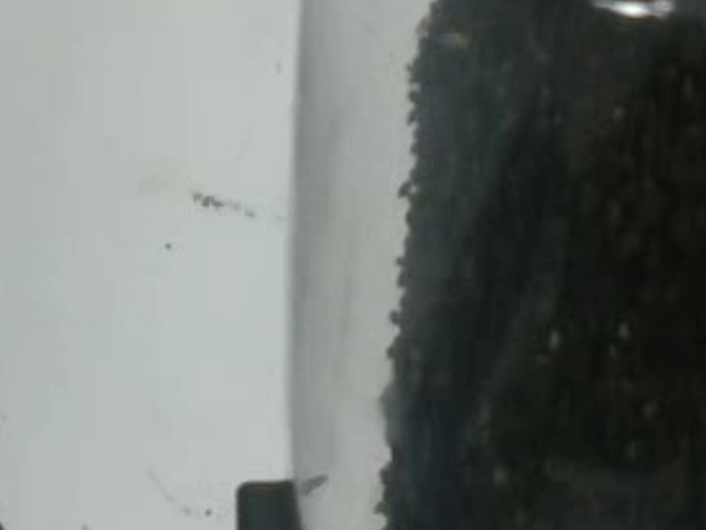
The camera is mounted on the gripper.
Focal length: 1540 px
In camera coordinates, the point at (x=98, y=62) has a depth of 607mm.
From the lens, the point at (x=72, y=42) is about 622mm away.
Depth-wise, the point at (x=67, y=52) exceeds the point at (x=291, y=39) by 116mm.
Between the point at (x=220, y=215) and the point at (x=34, y=434), the more distant from the lens is the point at (x=34, y=434).
The point at (x=149, y=403) sits 588mm from the camera.
